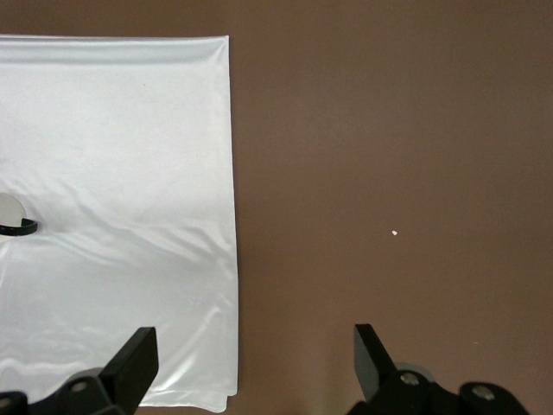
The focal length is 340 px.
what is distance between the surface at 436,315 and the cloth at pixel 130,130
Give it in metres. 0.684 m
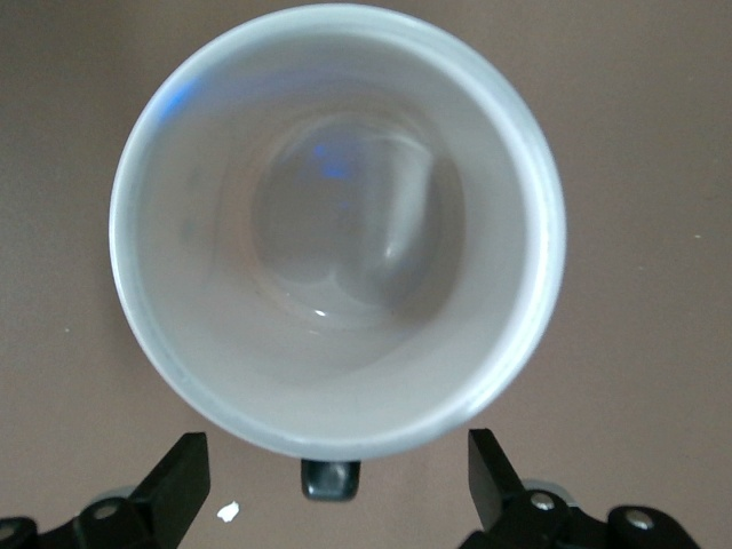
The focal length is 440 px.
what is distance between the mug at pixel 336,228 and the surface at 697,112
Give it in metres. 0.149 m
